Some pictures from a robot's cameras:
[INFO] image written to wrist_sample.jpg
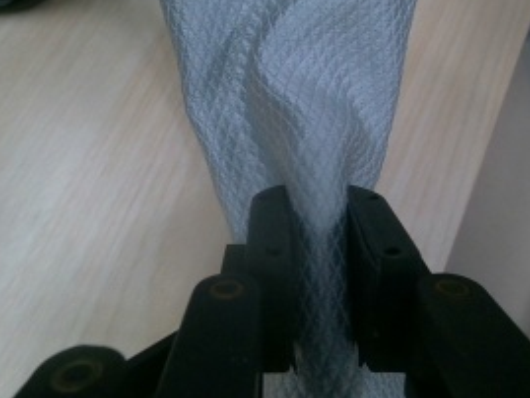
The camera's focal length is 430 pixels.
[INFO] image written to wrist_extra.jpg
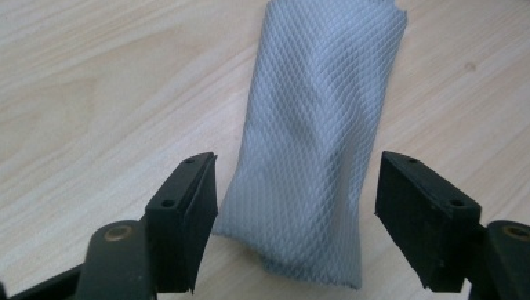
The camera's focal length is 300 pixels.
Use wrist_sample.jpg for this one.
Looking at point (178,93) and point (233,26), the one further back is point (178,93).
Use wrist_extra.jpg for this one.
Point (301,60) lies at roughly 13.5 cm from the camera.
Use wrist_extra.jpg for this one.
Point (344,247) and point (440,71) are 11.4 cm apart.
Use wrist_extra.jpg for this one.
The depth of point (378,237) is 13.8 cm.
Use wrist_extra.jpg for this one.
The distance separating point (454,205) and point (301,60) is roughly 9.0 cm.
